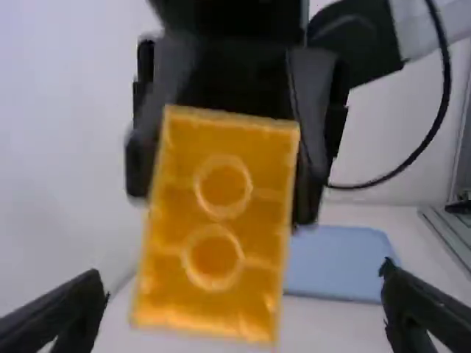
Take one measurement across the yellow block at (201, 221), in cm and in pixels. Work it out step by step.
True span ≈ 3.2 cm
Opposite edges: (148, 214), (289, 233)
Apparent span = √((289 - 148)² + (233 - 214)²) = 142 px
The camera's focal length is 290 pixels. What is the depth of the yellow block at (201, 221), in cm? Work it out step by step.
Distance = focal length · true span / apparent span = 290 · 3.2 / 142 = 6.5 cm
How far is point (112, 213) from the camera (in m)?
0.588
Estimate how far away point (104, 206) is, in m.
0.567
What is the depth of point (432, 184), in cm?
87.7
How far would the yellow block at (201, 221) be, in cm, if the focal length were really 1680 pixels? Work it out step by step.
Distance = focal length · true span / apparent span = 1680 · 3.2 / 142 = 37.9 cm
